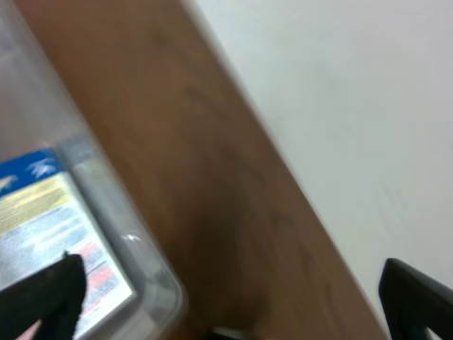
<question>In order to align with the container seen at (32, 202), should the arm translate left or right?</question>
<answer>Left</answer>
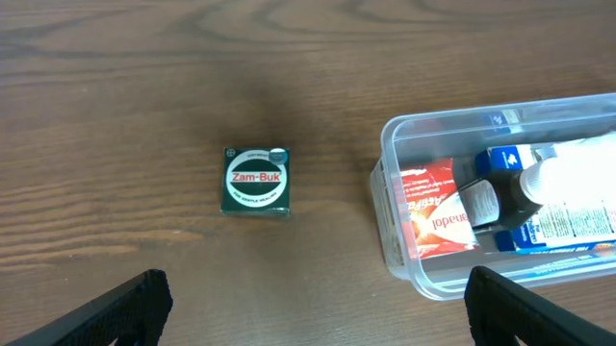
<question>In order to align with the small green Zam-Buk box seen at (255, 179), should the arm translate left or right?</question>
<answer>Left</answer>
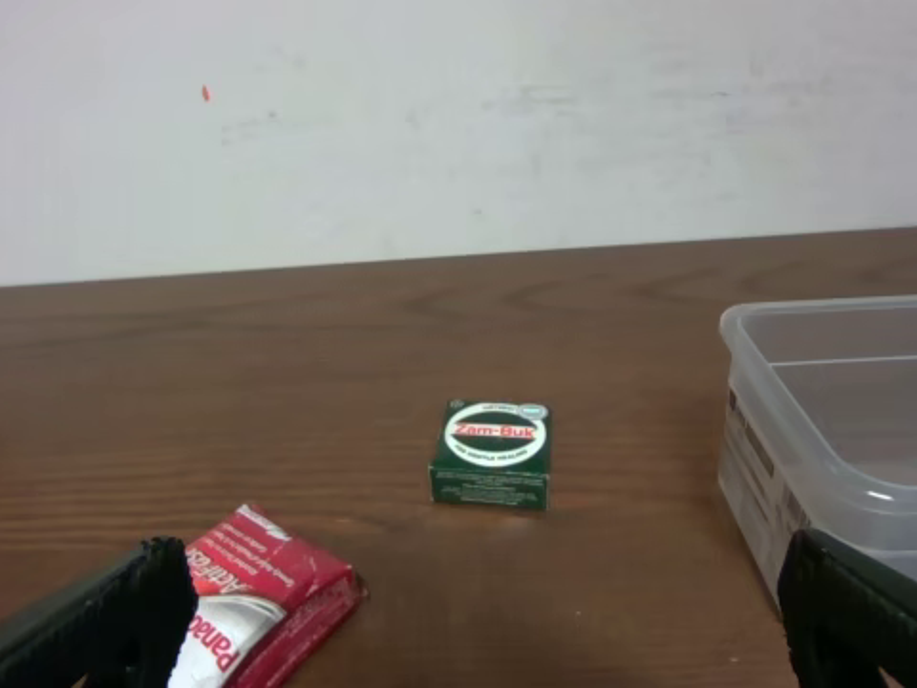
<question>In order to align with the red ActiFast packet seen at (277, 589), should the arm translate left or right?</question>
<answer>Left</answer>
